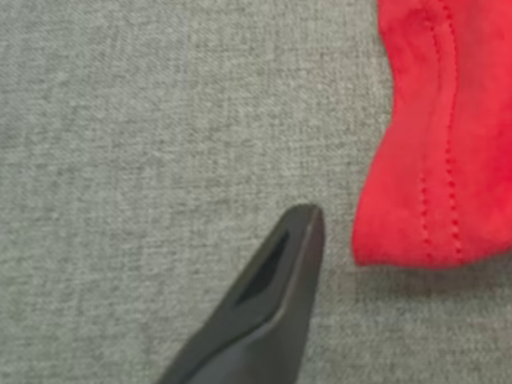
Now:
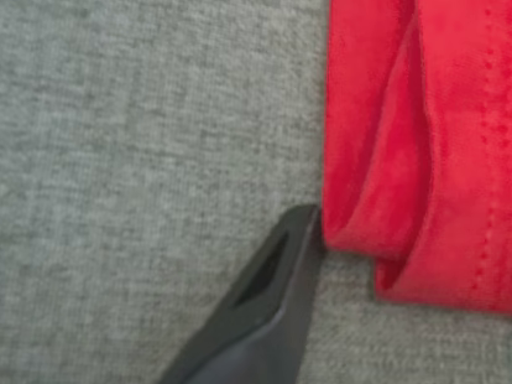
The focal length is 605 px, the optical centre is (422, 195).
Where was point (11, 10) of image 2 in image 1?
[201, 17]
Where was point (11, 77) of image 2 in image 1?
[206, 49]
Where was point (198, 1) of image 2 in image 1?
out of view
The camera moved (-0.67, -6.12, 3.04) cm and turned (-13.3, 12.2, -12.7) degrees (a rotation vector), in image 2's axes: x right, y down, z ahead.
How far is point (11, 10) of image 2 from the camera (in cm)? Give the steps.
In image 1: (201, 17)
Lens distortion: too large to triangulate
Estimated depth ≈ 8.9 cm
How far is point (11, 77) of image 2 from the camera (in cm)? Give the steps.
In image 1: (206, 49)
Lens distortion: too large to triangulate
Estimated depth ≈ 8.6 cm
